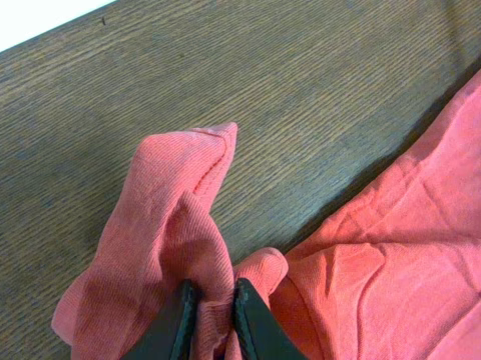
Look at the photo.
The gripper's remaining advance to be level with the sleeve at (166,240) is 1.2 cm.
Measured sideways from the fingers, the position of the sleeve at (166,240) is 1.5 cm to the left.
